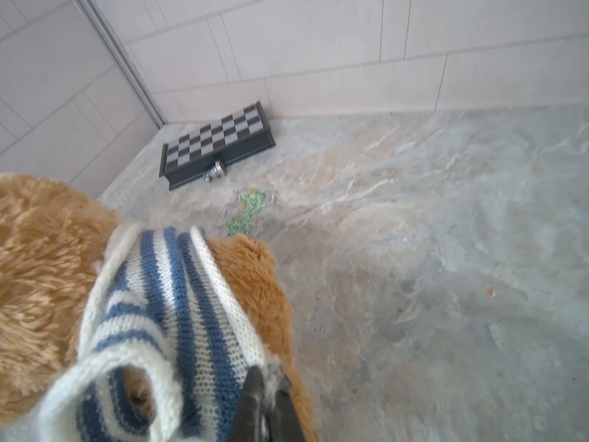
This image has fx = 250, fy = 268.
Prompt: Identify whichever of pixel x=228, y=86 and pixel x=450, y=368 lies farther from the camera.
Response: pixel x=228, y=86

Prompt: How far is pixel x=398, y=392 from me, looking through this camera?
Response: approximately 24.1 centimetres

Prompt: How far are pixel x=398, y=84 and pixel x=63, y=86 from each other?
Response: approximately 73.5 centimetres

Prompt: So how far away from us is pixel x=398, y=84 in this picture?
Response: approximately 49.1 centimetres

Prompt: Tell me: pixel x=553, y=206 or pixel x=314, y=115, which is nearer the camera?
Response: pixel x=553, y=206

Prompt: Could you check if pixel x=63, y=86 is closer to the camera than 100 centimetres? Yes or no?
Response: yes

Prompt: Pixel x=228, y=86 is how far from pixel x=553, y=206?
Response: approximately 60.5 centimetres

